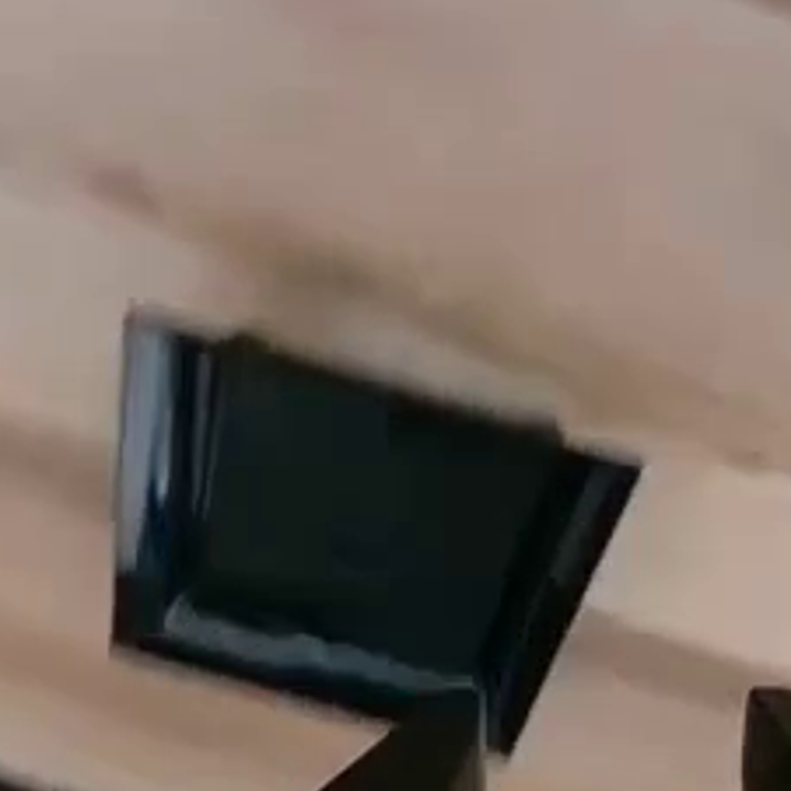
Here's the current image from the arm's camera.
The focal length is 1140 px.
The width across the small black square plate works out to 6.6 centimetres.
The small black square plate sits 15.9 centimetres from the camera.
